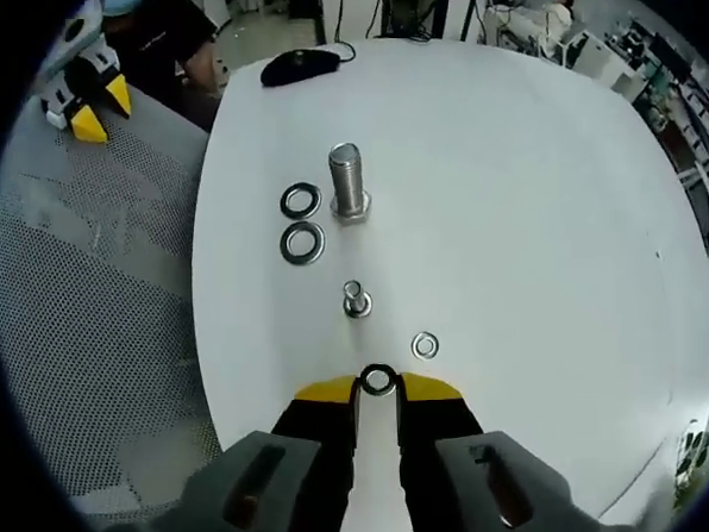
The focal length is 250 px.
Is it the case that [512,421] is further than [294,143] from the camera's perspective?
No

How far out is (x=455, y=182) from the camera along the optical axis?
20.4 centimetres

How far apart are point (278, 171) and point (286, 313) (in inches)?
5.19

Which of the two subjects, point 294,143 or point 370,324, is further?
point 294,143

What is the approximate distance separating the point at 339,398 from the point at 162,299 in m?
0.206

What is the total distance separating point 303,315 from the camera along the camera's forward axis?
0.588ft

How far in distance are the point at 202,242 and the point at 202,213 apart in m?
0.033

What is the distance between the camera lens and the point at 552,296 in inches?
6.60

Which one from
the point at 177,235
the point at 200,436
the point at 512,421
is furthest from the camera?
the point at 177,235

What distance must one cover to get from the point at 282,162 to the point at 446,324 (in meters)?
0.205

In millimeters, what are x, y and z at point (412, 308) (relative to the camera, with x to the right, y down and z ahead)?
(41, 31, 175)

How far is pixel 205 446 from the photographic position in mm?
163

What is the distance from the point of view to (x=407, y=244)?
189 millimetres

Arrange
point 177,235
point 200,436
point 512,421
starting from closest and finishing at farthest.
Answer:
point 512,421 → point 200,436 → point 177,235

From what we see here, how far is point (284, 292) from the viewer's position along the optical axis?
0.608 feet

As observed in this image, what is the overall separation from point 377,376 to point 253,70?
458 millimetres

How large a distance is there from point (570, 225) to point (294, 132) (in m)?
0.307

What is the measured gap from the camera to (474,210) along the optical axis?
195 mm

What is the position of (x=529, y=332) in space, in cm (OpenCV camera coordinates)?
(14.1, 5.4, 16.2)

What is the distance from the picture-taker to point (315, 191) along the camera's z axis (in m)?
0.208

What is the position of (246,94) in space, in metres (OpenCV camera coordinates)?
(-0.157, -0.243, 0.273)

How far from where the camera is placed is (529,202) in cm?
19.4
